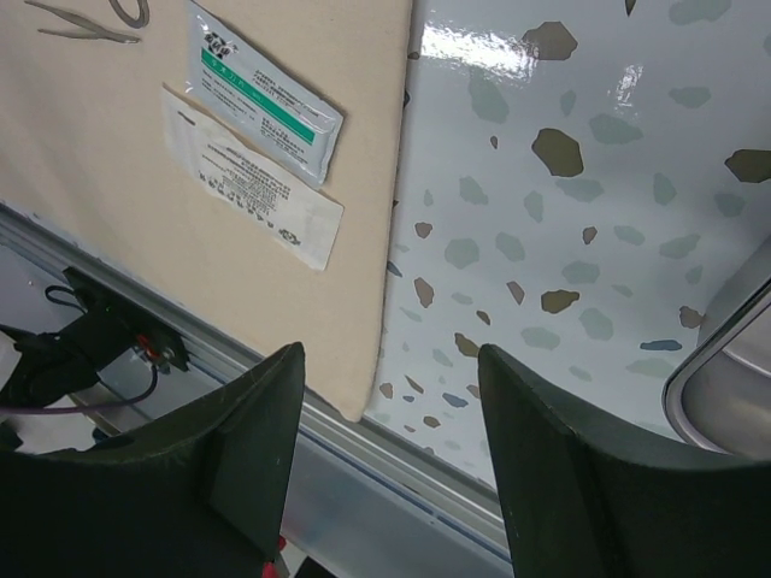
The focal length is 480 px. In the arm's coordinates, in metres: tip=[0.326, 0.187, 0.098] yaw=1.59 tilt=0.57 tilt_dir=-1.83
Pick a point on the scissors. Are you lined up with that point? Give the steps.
Scissors: at (92, 30)
Spot straight below the gripper: (500, 219)
Offset right in the image ~ -0.254 m
Offset up in the image ~ 0.048 m
Image right, in the arm's axes = (cos(yaw), sin(yaw)) = (cos(1.59), sin(1.59)) = (-0.019, 1.000)
Image up, in the arm's axes = (-sin(yaw), cos(yaw)) = (-1.000, -0.019)
Move = offset right * image right + offset up * image up = -0.254 * (-0.019, 1.000) + 0.048 * (-1.000, -0.019) = (-0.043, -0.255) m
New position = tip + move = (0.326, 0.187) + (-0.043, -0.255) = (0.283, -0.068) m
Distance to move = sqrt((-0.043)**2 + (-0.255)**2) = 0.259 m
Lined up (within 0.02 m)? 0.259 >= 0.02, so no
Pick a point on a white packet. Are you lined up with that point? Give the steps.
White packet: at (239, 84)
Spot straight below the gripper: (500, 219)
Offset right in the image ~ -0.137 m
Offset up in the image ~ 0.037 m
Image right, in the arm's axes = (cos(yaw), sin(yaw)) = (cos(1.59), sin(1.59)) = (-0.019, 1.000)
Image up, in the arm's axes = (-sin(yaw), cos(yaw)) = (-1.000, -0.019)
Move = offset right * image right + offset up * image up = -0.137 * (-0.019, 1.000) + 0.037 * (-1.000, -0.019) = (-0.034, -0.138) m
New position = tip + move = (0.326, 0.187) + (-0.034, -0.138) = (0.292, 0.049) m
Distance to move = sqrt((-0.034)**2 + (-0.138)**2) = 0.142 m
Lined up (within 0.02 m)? 0.142 >= 0.02, so no
